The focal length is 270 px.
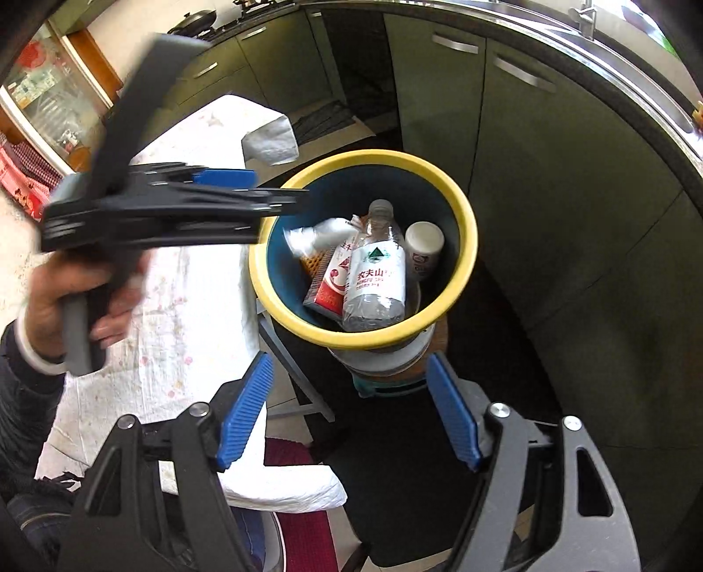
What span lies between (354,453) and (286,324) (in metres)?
0.678

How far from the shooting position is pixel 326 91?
136.9cm

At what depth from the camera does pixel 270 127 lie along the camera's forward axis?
0.462 metres

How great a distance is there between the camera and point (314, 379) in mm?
839

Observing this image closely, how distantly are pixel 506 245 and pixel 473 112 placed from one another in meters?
0.346

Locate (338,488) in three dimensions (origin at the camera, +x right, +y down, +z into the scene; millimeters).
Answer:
(-11, 223, 243)

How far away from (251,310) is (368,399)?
618mm

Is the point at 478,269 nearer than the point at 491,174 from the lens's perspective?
No

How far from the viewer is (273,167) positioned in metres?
1.325

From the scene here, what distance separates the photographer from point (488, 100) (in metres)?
0.387

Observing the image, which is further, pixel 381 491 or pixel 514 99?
pixel 381 491

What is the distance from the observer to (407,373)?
0.495m

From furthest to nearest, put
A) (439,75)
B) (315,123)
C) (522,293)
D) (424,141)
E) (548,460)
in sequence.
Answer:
(315,123), (424,141), (522,293), (439,75), (548,460)

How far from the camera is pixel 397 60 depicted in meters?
0.578

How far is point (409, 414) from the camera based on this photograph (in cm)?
72.7

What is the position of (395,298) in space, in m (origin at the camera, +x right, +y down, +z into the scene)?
(0.045, 0.009, 0.261)

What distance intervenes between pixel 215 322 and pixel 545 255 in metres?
0.611

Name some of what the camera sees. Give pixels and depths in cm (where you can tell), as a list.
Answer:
- clear plastic bottle (378, 277)
- white cup (424, 250): 29.6 cm
- crumpled white wrapper (316, 233)
- yellow-rimmed blue bin (470, 246): 22.2 cm
- low stand (435, 347)
- white cloth (197, 286): 21.5 cm
